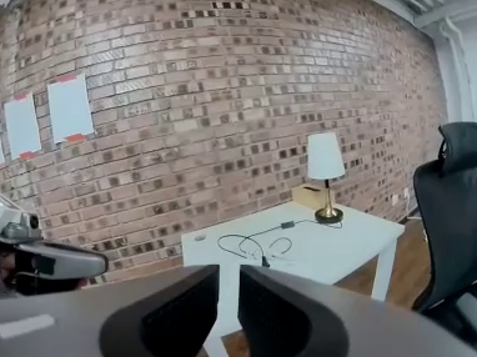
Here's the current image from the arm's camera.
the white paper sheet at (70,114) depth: 70.6 cm
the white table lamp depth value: 70.2 cm
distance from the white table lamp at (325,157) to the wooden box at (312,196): 29.2 cm
